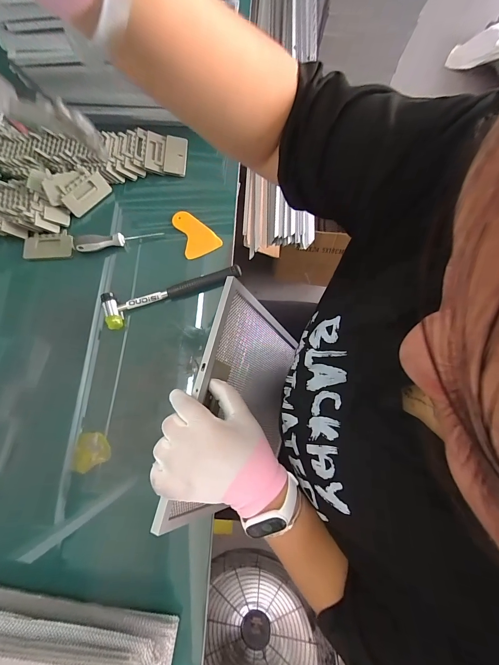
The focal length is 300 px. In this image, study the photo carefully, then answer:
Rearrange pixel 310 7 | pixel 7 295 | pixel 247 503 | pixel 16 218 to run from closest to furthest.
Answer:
1. pixel 247 503
2. pixel 16 218
3. pixel 7 295
4. pixel 310 7

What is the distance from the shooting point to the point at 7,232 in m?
0.52

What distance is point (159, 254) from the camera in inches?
38.32

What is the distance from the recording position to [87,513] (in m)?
0.89

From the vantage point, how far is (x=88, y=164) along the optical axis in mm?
545

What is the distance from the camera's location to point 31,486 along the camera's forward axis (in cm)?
75.4

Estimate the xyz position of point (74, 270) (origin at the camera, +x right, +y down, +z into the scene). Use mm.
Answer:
(-412, -145, 697)

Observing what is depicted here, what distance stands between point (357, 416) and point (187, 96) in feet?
0.99

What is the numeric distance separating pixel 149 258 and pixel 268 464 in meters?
0.84

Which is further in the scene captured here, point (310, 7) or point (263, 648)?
point (310, 7)

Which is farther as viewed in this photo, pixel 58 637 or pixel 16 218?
pixel 16 218

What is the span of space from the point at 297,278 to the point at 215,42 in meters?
0.89

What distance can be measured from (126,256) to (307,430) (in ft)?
1.54

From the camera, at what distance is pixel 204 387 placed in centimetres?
32.6

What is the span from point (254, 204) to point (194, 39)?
1.645ft

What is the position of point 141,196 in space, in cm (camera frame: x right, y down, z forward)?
(-28.2, -35.7, 77.6)

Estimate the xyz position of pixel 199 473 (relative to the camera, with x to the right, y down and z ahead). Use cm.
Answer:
(-4.7, 13.2, 27.8)

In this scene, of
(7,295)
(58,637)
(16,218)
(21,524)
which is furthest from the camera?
(21,524)

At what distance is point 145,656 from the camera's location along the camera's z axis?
0.35 meters

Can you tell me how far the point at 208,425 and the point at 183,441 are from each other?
1.11 inches

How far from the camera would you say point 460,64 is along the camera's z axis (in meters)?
1.46

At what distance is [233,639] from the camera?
0.76 m

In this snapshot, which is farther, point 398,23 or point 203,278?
point 398,23
